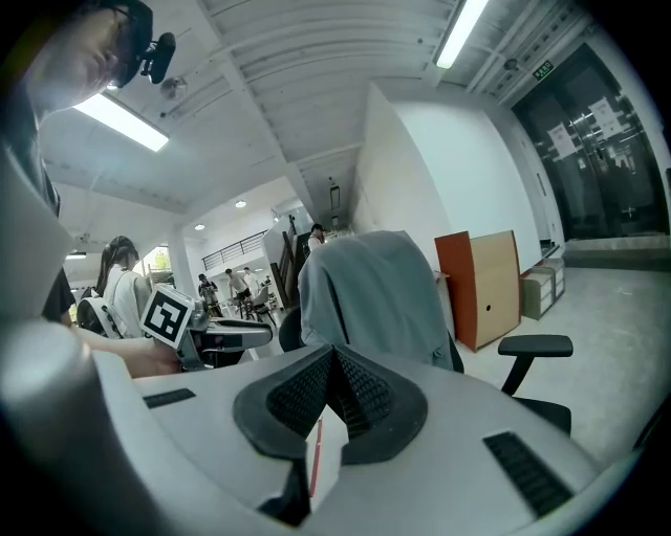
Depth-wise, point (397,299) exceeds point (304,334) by 0.06 m.
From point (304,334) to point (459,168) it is 1.79 m.
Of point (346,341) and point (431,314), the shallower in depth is point (346,341).
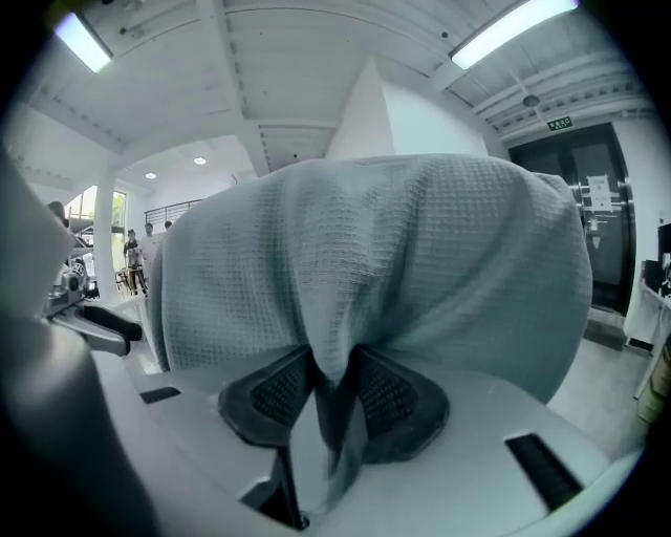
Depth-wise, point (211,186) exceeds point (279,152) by 3.48 m.
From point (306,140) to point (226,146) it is 4.45 m.
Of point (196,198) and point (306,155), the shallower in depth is point (306,155).
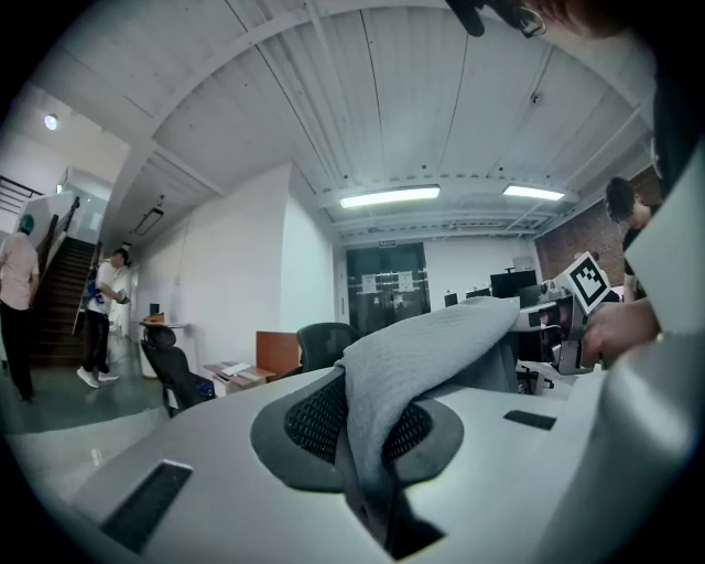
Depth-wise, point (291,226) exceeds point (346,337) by 1.04 m.
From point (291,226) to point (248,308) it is 0.94 m.
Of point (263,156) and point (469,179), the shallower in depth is point (263,156).
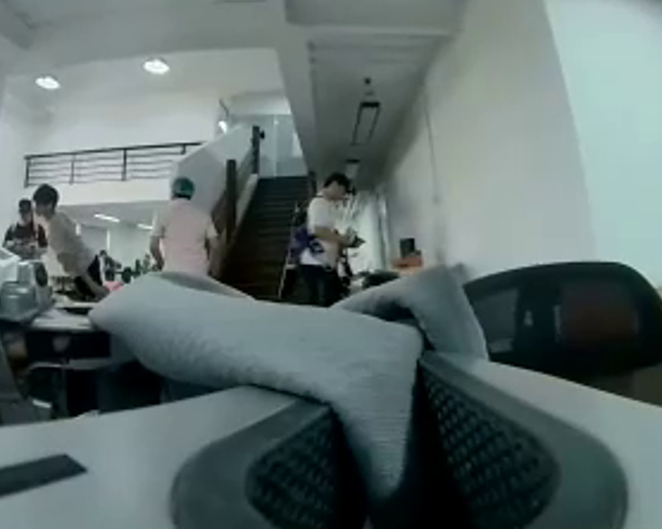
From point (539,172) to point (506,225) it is 0.47 m.
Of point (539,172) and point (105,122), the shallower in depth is point (539,172).
